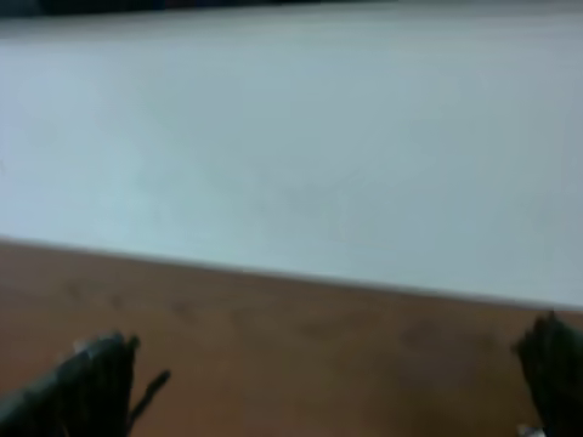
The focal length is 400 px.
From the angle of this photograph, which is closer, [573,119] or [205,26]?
[573,119]

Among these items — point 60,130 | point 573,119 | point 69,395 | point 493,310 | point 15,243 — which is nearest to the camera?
point 69,395

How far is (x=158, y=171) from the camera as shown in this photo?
615 mm

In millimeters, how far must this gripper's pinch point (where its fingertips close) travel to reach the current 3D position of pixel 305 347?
442

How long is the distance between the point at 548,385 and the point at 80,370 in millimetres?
98

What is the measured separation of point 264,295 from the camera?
0.61m

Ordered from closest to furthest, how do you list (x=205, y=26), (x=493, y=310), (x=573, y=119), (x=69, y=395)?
(x=69, y=395) → (x=573, y=119) → (x=205, y=26) → (x=493, y=310)

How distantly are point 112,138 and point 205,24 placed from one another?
0.764 ft

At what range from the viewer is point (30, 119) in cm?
63.6

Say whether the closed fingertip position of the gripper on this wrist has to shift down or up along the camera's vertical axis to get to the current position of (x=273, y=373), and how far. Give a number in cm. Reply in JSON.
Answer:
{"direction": "down", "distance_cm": 15.6}

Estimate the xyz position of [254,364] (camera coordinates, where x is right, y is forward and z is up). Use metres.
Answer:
(-0.046, 0.501, -0.184)

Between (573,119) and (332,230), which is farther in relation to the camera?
(332,230)

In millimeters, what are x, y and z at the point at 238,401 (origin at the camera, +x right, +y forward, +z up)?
(-60, 459, -211)

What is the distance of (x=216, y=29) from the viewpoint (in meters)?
0.49

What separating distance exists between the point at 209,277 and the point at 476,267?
41.7 cm

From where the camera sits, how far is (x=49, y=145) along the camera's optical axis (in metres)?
0.65

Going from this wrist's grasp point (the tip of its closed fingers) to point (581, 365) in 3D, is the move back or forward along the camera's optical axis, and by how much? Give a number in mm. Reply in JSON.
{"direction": "back", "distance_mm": 23}

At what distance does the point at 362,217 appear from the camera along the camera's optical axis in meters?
0.56

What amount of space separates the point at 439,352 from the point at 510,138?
0.905 feet

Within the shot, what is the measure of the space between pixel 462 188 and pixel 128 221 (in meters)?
0.53

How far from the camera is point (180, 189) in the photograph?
0.62 meters

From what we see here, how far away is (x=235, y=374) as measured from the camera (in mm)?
491

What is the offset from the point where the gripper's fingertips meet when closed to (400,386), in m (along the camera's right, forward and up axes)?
(0.121, 0.355, -0.161)

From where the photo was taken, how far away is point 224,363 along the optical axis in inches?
19.99

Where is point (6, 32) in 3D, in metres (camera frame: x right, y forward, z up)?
(-0.418, 0.602, 0.274)

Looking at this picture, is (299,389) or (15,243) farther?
(15,243)

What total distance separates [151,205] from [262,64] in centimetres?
30.4
